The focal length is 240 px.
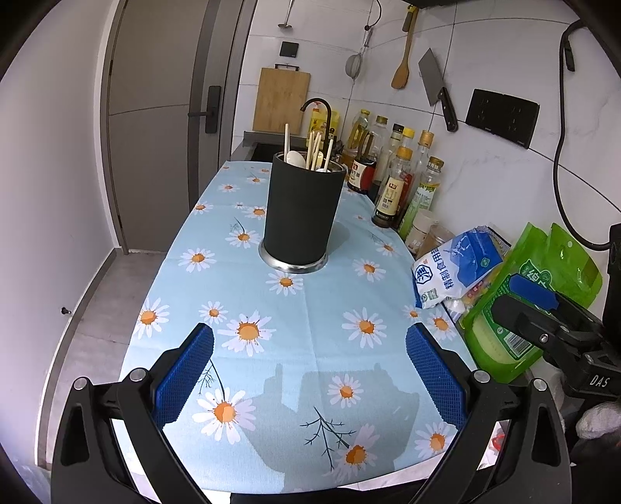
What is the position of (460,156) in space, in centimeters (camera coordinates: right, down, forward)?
(31.5, -21.9, 40.5)

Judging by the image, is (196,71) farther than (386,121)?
Yes

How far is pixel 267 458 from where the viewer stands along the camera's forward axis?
16.0cm

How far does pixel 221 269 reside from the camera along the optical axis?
34.7cm

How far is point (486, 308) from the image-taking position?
0.295 m

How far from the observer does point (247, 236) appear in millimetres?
429

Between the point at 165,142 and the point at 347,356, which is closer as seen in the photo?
the point at 347,356

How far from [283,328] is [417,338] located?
0.212 m

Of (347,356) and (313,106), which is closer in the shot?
(347,356)

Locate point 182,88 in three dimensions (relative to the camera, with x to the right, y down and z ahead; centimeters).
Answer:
(-70.9, -93.1, 91.5)

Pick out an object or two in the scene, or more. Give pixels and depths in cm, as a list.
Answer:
- white spoon (296, 157): 34.4 cm
- daisy tablecloth (310, 309): 32.0 cm

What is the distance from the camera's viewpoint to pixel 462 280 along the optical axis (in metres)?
0.339

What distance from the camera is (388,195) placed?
1.705 ft

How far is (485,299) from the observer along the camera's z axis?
0.302 metres

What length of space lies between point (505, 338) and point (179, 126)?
1565 millimetres

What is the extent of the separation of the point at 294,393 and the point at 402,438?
0.423 feet

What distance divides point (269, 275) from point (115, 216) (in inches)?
65.34

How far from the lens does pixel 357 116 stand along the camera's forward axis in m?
0.972
